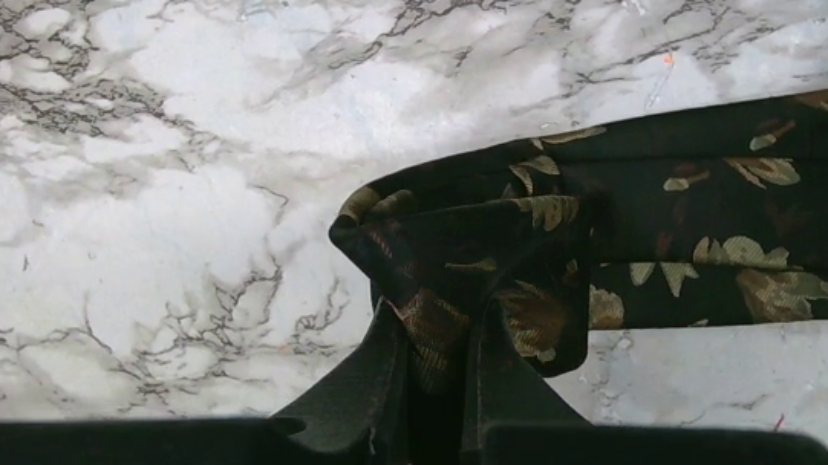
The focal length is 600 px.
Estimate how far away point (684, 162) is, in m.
0.18
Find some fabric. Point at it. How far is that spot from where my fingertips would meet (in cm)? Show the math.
Where the fingertips would meet: pixel (449, 313), depth ≈ 14.9 cm
Fabric: pixel (799, 207), depth ≈ 17.8 cm
Ahead = object depth − fingertip depth = 17.8 − 14.9 = 2.9 cm
Right of the fingertips ≈ 10.3 cm
Down from the fingertips ≈ -2.8 cm
Distance = √(ahead² + right² + down²) = √(2.9² + 10.3² + (-2.8)²) = 11.1 cm
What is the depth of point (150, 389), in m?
0.25
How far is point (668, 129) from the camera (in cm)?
18.7
